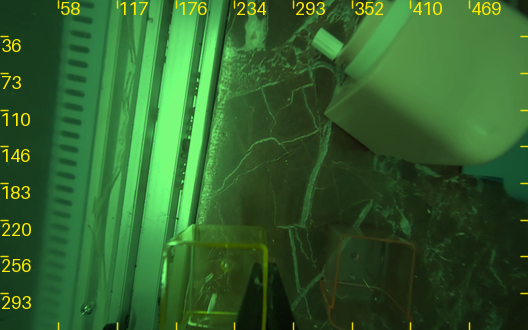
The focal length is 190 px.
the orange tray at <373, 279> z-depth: 16.1 centimetres
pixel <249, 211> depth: 16.2 centimetres
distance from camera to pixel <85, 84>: 15.7 centimetres
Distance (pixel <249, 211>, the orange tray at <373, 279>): 11.5 centimetres
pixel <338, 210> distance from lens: 15.9 centimetres
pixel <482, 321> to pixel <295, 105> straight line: 22.5 centimetres
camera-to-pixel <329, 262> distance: 16.2 centimetres
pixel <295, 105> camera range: 15.5 centimetres
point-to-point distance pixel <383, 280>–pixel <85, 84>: 29.0 centimetres
